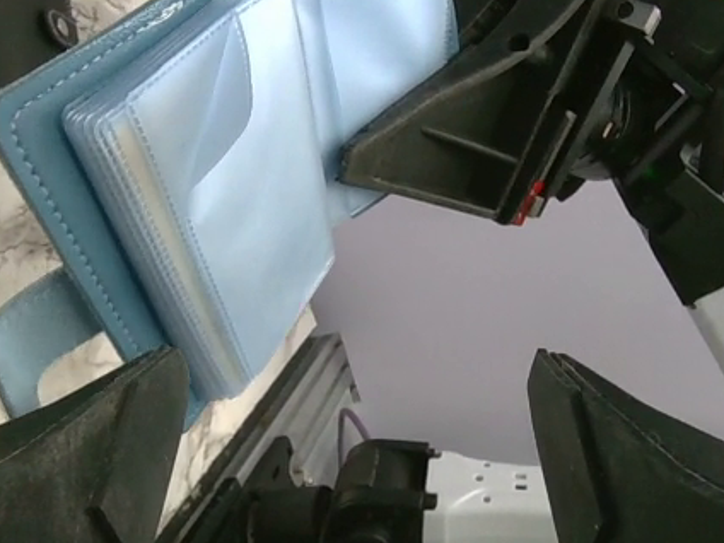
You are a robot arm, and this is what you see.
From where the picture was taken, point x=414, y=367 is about 79.1cm away.
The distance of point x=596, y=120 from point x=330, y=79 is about 14.1cm.
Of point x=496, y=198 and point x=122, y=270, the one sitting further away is point x=496, y=198.
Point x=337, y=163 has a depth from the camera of 21.4cm.
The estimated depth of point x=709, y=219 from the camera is 31.8cm.
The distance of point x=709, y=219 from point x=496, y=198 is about 13.1cm.
